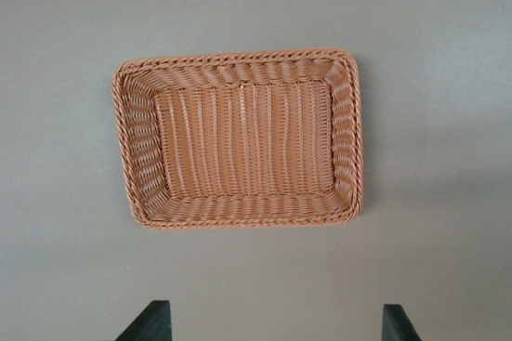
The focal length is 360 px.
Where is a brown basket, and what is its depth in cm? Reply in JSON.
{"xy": [236, 139], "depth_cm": 56.5}
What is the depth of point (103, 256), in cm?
61.3
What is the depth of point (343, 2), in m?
0.526
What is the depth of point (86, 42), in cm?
54.9
